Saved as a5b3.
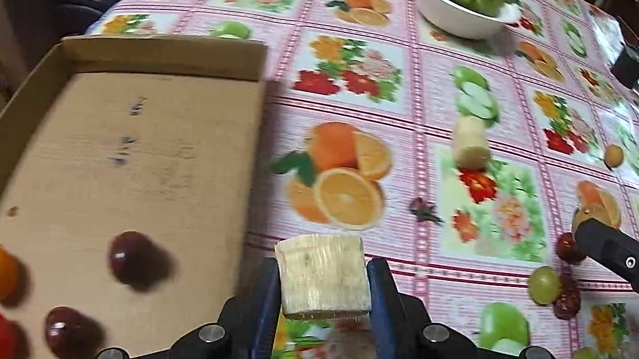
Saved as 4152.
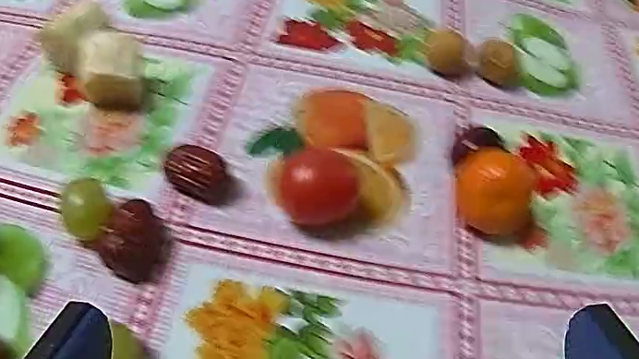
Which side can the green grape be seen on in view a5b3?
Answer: right
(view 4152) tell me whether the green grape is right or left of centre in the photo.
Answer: left
